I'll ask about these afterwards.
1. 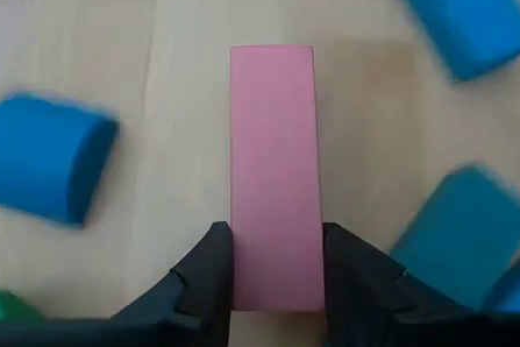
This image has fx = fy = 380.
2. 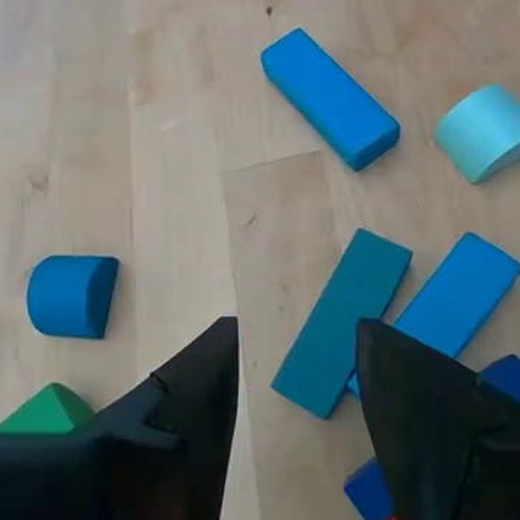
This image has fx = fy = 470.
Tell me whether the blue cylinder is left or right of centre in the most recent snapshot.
Left.
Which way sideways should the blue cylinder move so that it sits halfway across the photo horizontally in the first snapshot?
Right.
